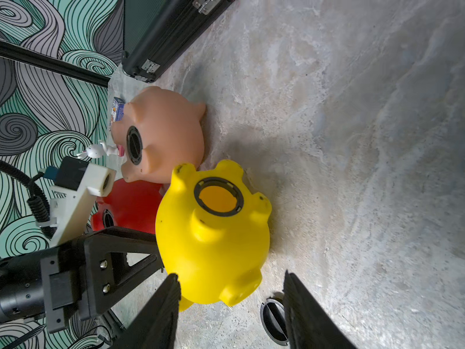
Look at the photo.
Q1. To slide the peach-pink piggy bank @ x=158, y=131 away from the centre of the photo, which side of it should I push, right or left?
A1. right

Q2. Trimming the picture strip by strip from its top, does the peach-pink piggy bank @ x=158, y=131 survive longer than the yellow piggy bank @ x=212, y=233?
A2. no

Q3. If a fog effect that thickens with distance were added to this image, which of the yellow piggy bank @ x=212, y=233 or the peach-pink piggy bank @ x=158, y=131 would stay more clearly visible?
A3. the yellow piggy bank

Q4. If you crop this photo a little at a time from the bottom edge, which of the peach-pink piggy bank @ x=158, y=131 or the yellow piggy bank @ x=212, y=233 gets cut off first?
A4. the yellow piggy bank

